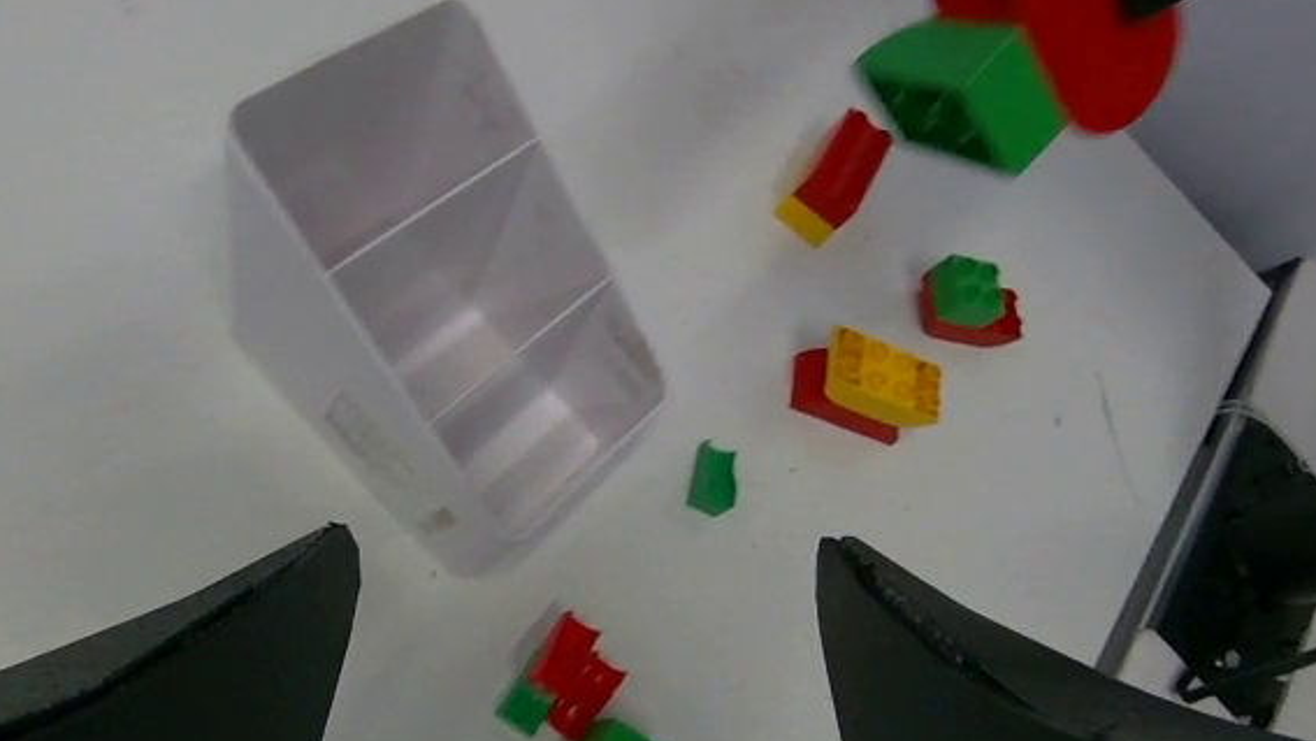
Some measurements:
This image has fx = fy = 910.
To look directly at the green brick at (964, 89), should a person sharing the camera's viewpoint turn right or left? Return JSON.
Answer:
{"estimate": "right"}
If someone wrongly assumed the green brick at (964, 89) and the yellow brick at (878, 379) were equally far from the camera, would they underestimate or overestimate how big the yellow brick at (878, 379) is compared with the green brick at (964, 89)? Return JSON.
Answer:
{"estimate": "underestimate"}
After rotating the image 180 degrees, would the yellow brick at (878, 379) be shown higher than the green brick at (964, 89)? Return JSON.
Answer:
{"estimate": "yes"}
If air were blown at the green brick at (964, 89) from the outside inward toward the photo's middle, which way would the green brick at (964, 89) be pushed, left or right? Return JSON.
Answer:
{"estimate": "left"}
